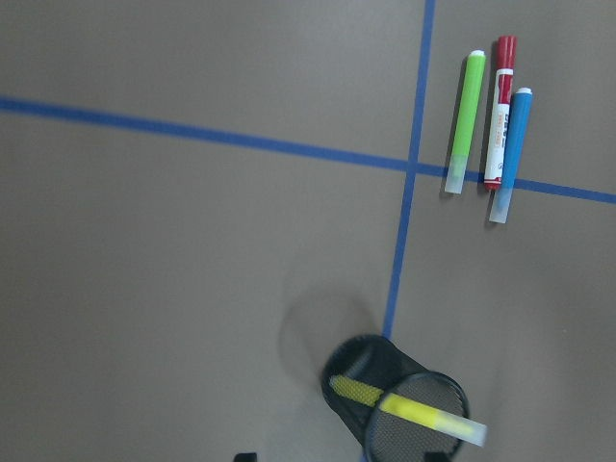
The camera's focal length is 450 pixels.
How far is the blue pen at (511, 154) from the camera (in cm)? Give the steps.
Actual span ≈ 13.4 cm
Edge pixels: (498, 221), (525, 87)
Apparent span = √((525 − 498)² + (221 − 87)²) = 137 px
Distance = focal length × actual span / apparent span = 450 × 13.4 / 137 = 44.0 cm
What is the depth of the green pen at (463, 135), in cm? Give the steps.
Actual span ≈ 13.3 cm
Edge pixels: (453, 193), (478, 50)
Apparent span = √((478 − 453)² + (193 − 50)²) = 145 px
Distance = focal length × actual span / apparent span = 450 × 13.3 / 145 = 41.3 cm
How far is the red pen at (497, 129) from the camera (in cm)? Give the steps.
Actual span ≈ 14.6 cm
Edge pixels: (492, 190), (507, 36)
Apparent span = √((507 − 492)² + (190 − 36)²) = 155 px
Distance = focal length × actual span / apparent span = 450 × 14.6 / 155 = 42.4 cm
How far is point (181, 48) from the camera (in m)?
0.34
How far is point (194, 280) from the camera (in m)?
0.35
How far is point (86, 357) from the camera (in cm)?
33.2
